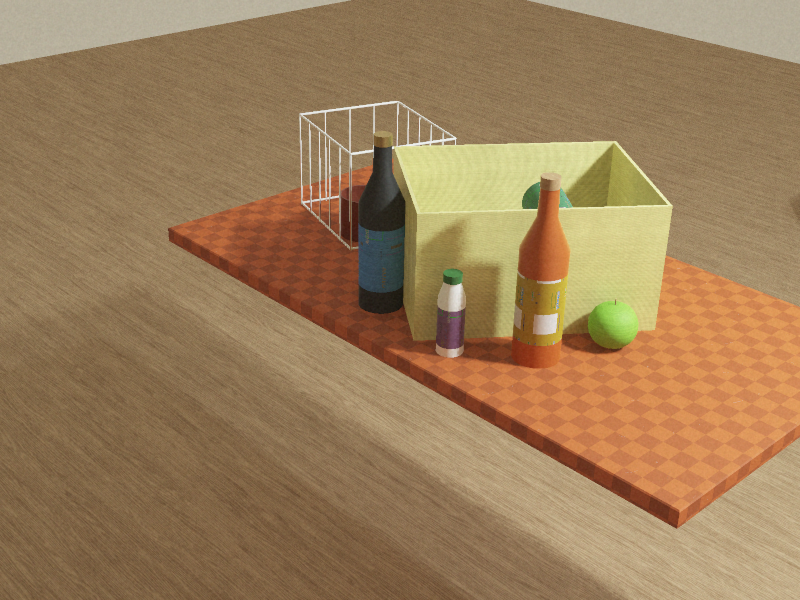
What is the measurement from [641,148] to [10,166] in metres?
2.674

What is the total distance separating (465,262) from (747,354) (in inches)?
18.61

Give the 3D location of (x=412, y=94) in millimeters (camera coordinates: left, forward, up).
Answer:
(-62, 5545, 1019)

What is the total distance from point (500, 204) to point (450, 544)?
887 millimetres

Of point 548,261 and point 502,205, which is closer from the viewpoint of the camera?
point 548,261

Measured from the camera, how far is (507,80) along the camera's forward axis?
579.3cm

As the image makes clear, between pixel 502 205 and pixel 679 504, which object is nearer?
pixel 679 504

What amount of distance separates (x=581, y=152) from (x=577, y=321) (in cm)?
35.2

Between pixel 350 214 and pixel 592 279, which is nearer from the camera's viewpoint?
pixel 592 279

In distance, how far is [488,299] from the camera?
5.811 feet

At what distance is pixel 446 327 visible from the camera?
1.721 meters

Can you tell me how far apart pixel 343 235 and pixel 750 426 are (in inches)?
34.28

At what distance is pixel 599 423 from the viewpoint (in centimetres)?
158.9

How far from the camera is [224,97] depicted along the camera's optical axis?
214.22 inches

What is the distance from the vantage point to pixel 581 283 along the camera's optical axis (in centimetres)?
177.9

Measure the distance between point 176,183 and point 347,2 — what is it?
327.3cm

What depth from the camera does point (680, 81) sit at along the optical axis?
5.839 m

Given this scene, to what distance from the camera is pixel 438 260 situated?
1728 mm

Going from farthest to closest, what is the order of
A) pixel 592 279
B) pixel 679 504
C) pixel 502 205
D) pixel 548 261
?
pixel 502 205 → pixel 592 279 → pixel 548 261 → pixel 679 504

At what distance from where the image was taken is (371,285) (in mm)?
1847

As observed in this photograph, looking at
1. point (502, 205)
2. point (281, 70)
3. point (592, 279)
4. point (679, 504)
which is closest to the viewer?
point (679, 504)

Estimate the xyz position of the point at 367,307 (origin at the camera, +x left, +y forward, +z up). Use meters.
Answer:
(0.054, 1.870, -0.013)

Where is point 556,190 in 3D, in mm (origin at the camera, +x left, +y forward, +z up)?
(-225, 1611, 158)
